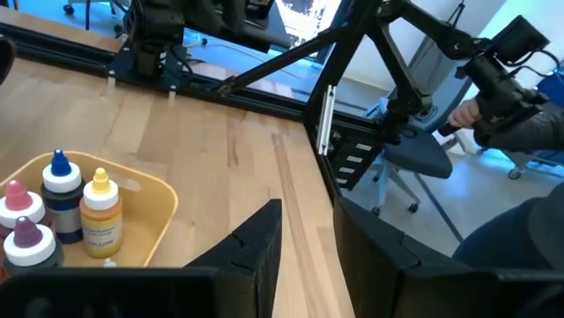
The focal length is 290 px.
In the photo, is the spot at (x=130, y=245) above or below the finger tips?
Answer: below
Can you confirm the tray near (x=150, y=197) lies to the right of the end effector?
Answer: no
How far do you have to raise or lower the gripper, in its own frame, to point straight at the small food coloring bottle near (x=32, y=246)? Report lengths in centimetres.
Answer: down by 7.3
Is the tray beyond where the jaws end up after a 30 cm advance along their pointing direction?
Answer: no
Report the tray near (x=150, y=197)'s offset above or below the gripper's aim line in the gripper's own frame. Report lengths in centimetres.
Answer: down by 9.3
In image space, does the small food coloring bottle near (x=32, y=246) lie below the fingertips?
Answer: yes
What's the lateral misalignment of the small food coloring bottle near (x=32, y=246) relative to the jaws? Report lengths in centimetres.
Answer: left by 19.5
